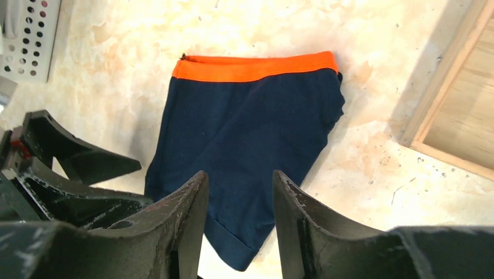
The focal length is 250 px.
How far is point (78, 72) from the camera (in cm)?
37.6
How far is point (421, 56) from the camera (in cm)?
20.8
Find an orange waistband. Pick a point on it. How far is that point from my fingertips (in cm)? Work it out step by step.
Where the fingertips would meet: pixel (240, 176), depth: about 14.9 cm
Orange waistband: pixel (210, 69), depth: about 27.3 cm
Ahead = object depth - fingertip depth = 27.3 - 14.9 = 12.4 cm
Right of the fingertips: about -3.6 cm
Down from the fingertips: about -9.8 cm
Total distance = sqrt(ahead^2 + right^2 + down^2) = sqrt(12.4^2 + (-3.6)^2 + (-9.8)^2) = 16.2 cm
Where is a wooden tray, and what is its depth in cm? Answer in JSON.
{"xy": [450, 128], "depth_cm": 20.0}
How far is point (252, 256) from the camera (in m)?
0.257
